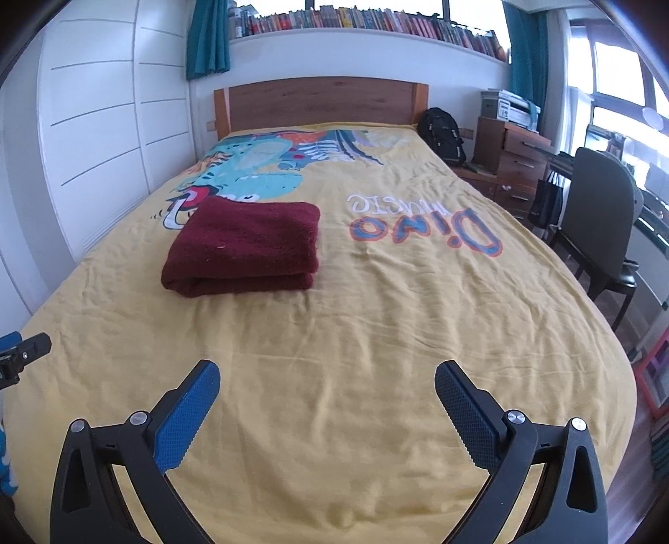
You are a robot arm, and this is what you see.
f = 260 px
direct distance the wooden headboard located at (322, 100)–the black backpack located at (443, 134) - 0.874 meters
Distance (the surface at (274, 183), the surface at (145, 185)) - 1.091 meters
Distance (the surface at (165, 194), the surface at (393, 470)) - 1.123 meters
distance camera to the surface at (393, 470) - 0.188 meters
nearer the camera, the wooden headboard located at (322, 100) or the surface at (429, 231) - the surface at (429, 231)
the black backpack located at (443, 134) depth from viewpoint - 1.412 meters
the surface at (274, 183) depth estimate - 0.787 meters
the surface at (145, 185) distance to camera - 1.207 meters
